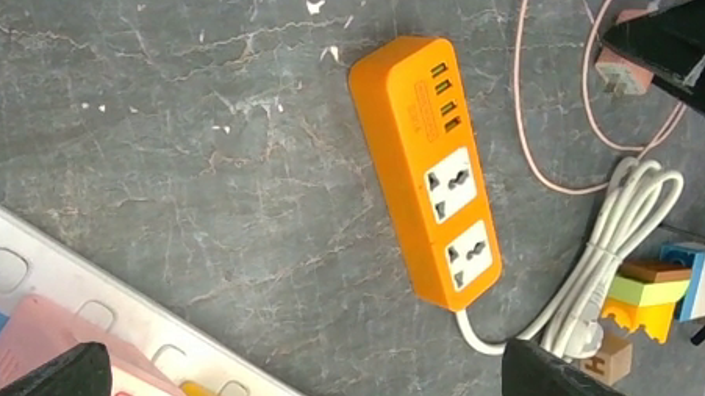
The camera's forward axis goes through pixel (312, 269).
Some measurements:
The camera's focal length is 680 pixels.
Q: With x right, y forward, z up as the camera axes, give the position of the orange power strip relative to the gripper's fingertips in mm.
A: (49, 190, 113)
